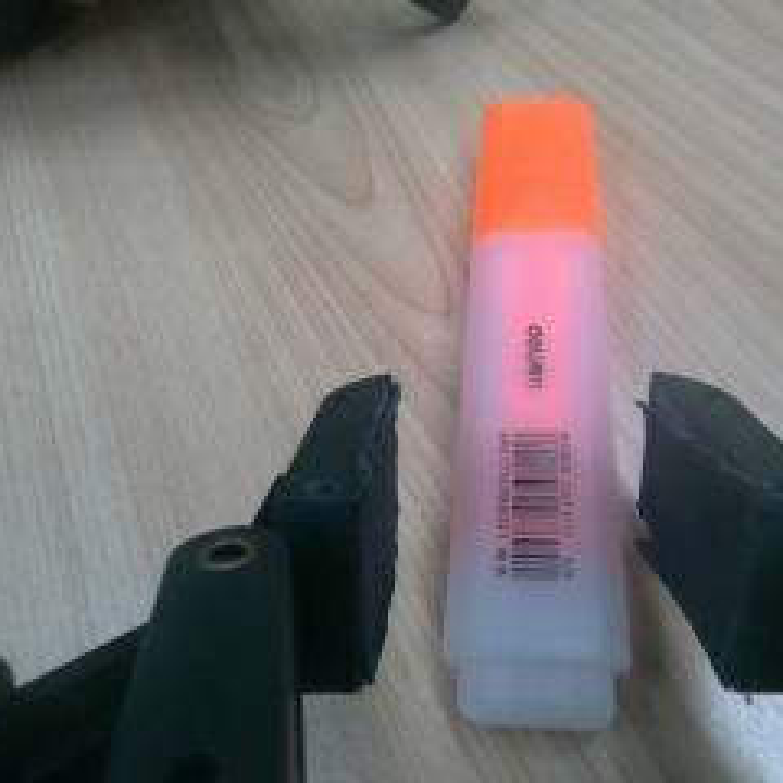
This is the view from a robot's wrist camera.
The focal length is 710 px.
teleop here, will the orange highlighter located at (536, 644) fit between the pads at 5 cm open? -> Yes.
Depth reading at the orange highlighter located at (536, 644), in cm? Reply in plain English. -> It's about 9.4 cm away.
